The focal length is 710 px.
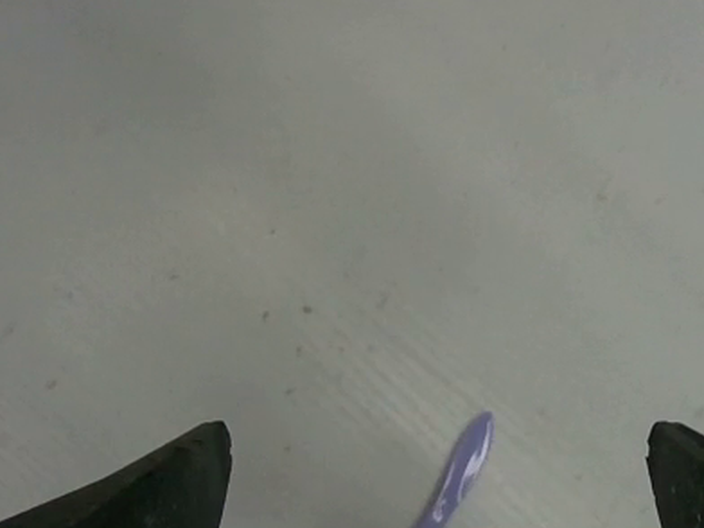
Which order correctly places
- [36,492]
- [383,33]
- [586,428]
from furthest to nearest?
[383,33] → [586,428] → [36,492]

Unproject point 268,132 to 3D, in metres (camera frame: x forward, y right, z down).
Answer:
(0.288, -0.032, -0.051)

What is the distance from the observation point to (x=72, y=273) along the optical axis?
0.269 meters

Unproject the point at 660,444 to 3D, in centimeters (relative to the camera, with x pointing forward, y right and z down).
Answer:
(13.3, 6.2, 3.6)

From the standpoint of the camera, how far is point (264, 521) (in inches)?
10.05

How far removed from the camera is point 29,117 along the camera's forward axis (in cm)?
28.0

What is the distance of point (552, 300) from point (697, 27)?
0.153 metres

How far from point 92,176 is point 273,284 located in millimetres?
76

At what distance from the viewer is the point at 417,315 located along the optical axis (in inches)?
10.93

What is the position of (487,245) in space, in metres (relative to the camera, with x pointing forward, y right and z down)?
(0.287, 0.056, -0.008)

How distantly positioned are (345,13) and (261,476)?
188 millimetres

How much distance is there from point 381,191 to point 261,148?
0.049 meters

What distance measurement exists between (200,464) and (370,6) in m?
0.228

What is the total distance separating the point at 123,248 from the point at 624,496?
0.217 metres

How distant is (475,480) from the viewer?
26.5 centimetres

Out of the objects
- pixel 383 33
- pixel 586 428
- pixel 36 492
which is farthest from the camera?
pixel 383 33

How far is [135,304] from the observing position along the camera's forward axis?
0.882 feet

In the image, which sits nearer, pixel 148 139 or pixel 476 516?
pixel 476 516

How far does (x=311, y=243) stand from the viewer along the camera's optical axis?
280 millimetres

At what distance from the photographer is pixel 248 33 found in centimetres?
29.7

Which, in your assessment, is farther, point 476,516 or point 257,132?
point 257,132

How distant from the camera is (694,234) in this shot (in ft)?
0.978
